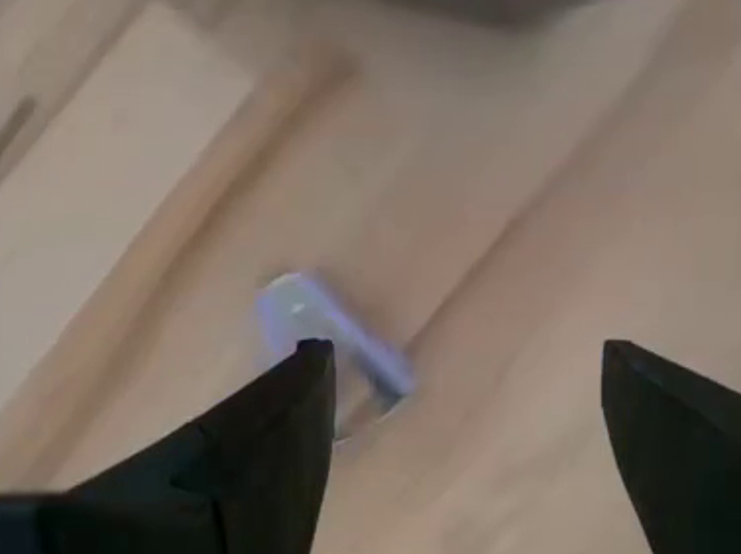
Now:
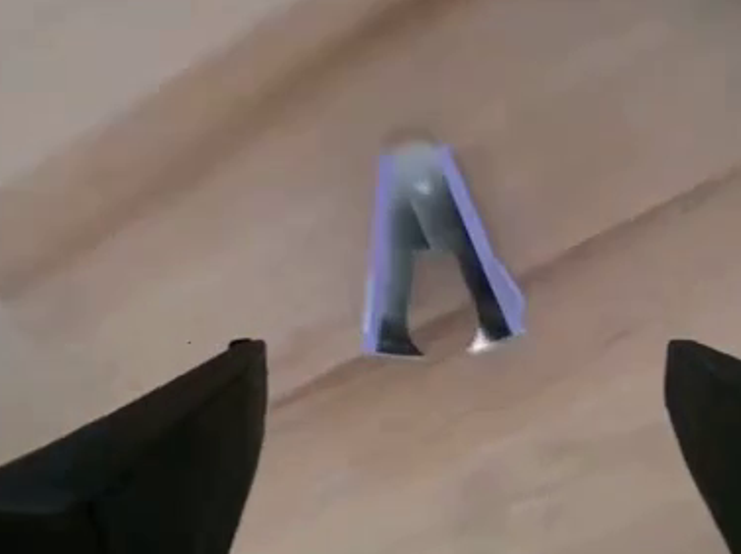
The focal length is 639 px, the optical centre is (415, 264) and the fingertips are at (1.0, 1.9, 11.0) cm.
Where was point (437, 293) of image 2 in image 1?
[347, 385]
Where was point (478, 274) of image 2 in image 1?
[366, 358]
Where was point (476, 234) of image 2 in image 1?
[352, 329]
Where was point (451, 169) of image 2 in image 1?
[312, 287]
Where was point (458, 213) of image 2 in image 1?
[331, 317]
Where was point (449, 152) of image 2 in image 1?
[305, 275]
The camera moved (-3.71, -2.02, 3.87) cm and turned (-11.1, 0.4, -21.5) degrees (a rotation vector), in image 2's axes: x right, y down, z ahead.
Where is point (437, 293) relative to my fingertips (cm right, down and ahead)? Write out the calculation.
Same point in image 1: (347, 385)
Lens distortion: small
Without the rotation = (347, 385) rotated by (11.1, -0.4, 21.5) degrees = (327, 229)
Parallax in x = 327 - 437 = -110 px
Pixels from centre = 327 - 415 = -88 px
Depth = (focal length * move right - pixels from centre * move ahead) / parallax = (639 * (-3.71) - (-88) * 3.87) / (-110) = (-2370.69 - (-340.56)) / (-110) = -2030.13 / (-110) = 18.5 cm
Right of the camera = (x - centre x) * depth / focal length = (437 - 415) * 18.5 / 639 = 0.6 cm
Down from the camera = (y - centre y) * depth / focal length = (293 - 264) * 18.5 / 639 = 0.8 cm
From the fingertips = (right, down, depth) - fingertips = (0.6, 0.8, 18.5) - (1.0, 1.9, 11.0) = (-0.4, -1.1, 7.5) cm
Between the fingers? no
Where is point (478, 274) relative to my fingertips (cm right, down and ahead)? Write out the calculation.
Same point in image 1: (366, 358)
Lens distortion: small
Without the rotation = (366, 358) rotated by (11.1, -0.4, 21.5) degrees = (354, 211)
Parallax in x = 354 - 478 = -124 px
Pixels from centre = 354 - 415 = -61 px
Depth = (focal length * move right - pixels from centre * move ahead) / parallax = (639 * (-3.71) - (-61) * 3.87) / (-124) = (-2370.69 - (-236.07)) / (-124) = -2134.62 / (-124) = 17.2 cm
Right of the camera = (x - centre x) * depth / focal length = (478 - 415) * 17.2 / 639 = 1.7 cm
Down from the camera = (y - centre y) * depth / focal length = (274 - 264) * 17.2 / 639 = 0.3 cm
From the fingertips = (right, down, depth) - fingertips = (1.7, 0.3, 17.2) - (1.0, 1.9, 11.0) = (0.7, -1.6, 6.2) cm
Between the fingers? no
